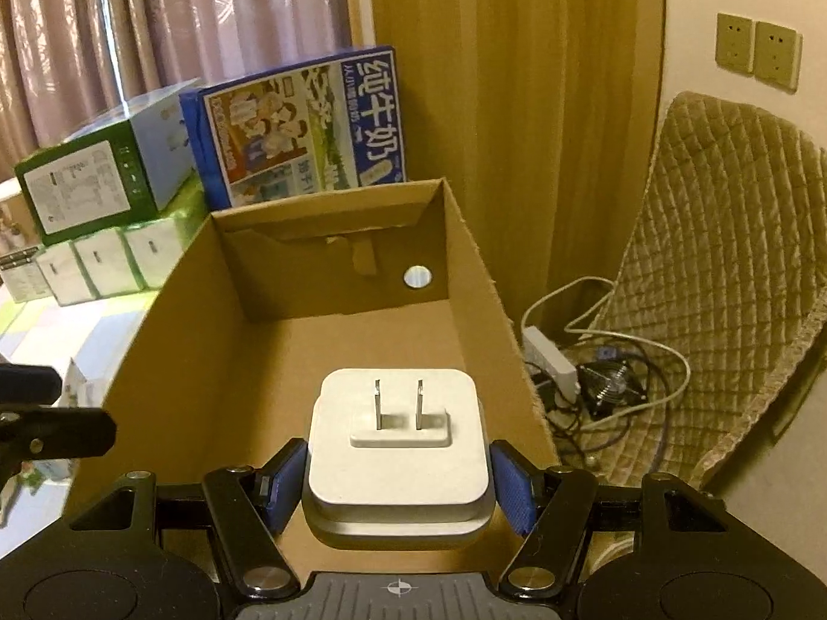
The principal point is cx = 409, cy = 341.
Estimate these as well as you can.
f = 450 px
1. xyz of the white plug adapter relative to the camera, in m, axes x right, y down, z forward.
(-0.001, 0.031, 0.121)
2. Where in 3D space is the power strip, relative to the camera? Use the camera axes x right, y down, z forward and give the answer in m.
(0.249, 0.030, 0.714)
